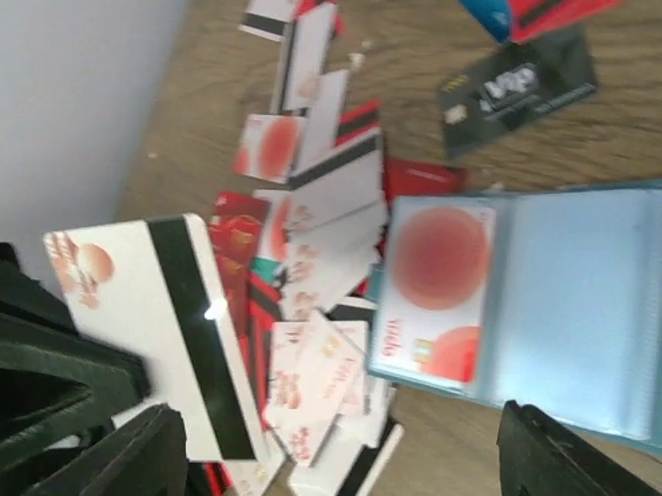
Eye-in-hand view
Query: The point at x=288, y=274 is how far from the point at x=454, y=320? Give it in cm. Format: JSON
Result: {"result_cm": 14.7}
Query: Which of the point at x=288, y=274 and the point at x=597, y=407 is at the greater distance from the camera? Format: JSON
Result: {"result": "point at x=288, y=274"}
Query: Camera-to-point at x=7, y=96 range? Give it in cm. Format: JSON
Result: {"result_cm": 59.7}
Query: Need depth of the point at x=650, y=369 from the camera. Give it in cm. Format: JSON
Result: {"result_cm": 18.9}
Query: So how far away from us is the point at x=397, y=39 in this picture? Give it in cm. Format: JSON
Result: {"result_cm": 35.0}
